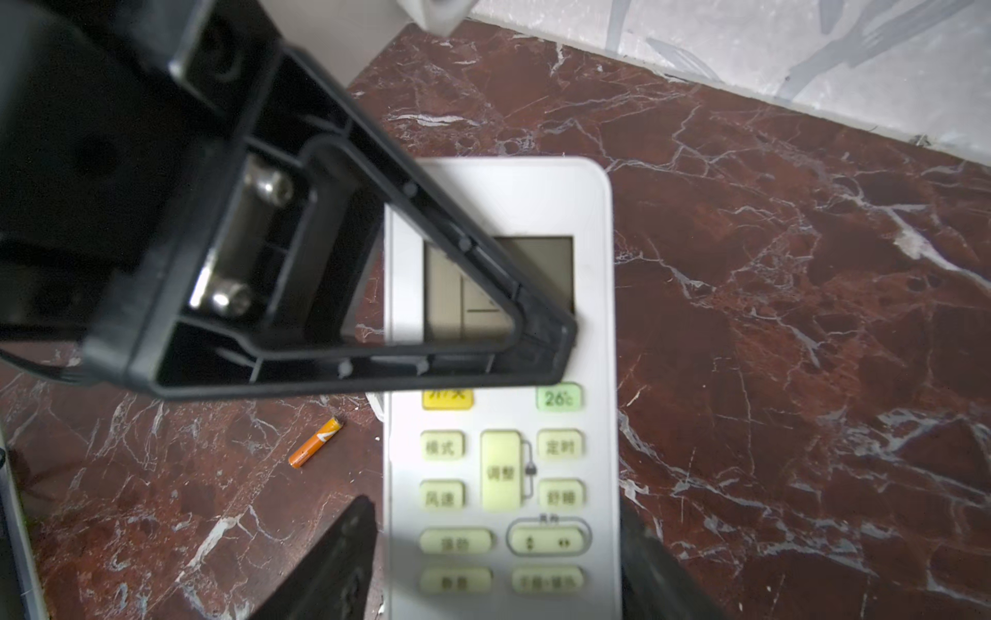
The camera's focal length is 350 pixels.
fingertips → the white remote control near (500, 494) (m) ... 0.022
